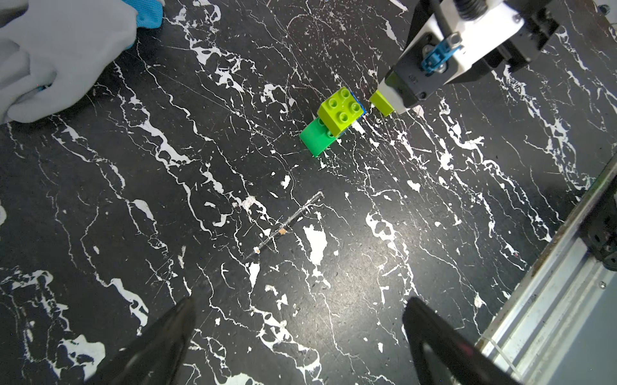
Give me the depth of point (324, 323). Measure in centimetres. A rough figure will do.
Around 24 centimetres
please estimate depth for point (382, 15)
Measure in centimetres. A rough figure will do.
Around 30 centimetres
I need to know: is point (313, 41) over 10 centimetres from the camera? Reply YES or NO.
YES
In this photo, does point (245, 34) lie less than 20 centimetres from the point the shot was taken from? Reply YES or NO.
NO
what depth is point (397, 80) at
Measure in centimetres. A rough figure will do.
Around 15 centimetres
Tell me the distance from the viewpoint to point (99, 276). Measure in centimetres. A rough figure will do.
Around 21 centimetres
